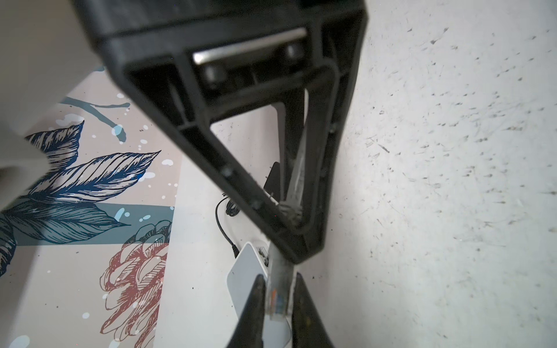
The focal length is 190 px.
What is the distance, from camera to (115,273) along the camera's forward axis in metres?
0.438

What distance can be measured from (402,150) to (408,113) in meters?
0.029

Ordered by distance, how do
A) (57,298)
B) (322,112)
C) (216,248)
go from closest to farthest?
(322,112)
(216,248)
(57,298)

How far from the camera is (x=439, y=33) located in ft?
0.508

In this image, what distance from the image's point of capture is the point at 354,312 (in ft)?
0.515

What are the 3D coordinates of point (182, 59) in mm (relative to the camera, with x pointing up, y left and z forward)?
(22, 21, 42)

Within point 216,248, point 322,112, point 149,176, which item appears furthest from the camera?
point 149,176

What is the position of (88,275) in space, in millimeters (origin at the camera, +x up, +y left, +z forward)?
(-209, 397, 410)

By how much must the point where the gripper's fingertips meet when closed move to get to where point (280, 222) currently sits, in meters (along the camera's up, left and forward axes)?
(0.033, -0.002, -0.024)

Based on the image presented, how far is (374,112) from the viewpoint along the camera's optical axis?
179 mm

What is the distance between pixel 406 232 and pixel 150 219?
556 millimetres

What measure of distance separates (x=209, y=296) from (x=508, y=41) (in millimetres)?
411

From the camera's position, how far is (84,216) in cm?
42.2

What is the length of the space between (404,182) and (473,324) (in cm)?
8.5

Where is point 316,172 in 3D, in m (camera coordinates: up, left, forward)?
(-0.001, -0.014, 0.070)

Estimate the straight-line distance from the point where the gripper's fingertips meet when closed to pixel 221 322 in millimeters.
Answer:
247

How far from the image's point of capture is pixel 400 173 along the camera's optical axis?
0.506ft

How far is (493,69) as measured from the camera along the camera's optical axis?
0.421 ft

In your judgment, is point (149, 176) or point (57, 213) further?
point (149, 176)

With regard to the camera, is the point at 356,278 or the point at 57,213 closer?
the point at 356,278

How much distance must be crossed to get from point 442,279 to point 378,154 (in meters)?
0.092

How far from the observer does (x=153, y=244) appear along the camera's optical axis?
49.5cm

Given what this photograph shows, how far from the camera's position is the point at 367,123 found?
0.182m

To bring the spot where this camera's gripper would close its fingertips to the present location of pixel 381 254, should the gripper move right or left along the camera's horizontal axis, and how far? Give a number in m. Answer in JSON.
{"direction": "right", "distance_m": 0.082}

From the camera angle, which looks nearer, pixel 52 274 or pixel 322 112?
pixel 322 112

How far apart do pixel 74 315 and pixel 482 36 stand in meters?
0.699

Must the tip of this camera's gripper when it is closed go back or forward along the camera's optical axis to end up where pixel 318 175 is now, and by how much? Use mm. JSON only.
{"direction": "back", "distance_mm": 23}
